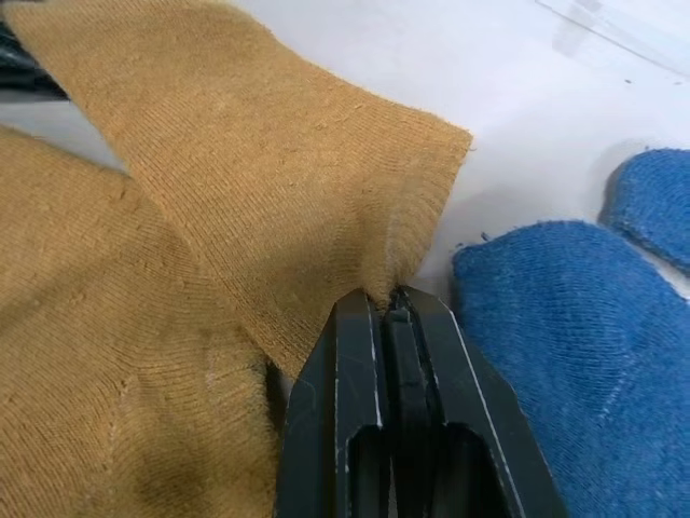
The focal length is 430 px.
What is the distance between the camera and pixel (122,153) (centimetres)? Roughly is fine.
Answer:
Around 11 cm.
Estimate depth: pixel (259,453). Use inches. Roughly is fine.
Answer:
I'd estimate 3 in.
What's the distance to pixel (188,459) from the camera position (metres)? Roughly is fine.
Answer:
0.08 m.
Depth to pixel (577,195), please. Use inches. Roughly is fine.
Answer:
I'd say 5 in.
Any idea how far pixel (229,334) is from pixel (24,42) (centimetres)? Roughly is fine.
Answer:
Looks like 11 cm.
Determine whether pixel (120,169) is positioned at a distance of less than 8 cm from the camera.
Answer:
no
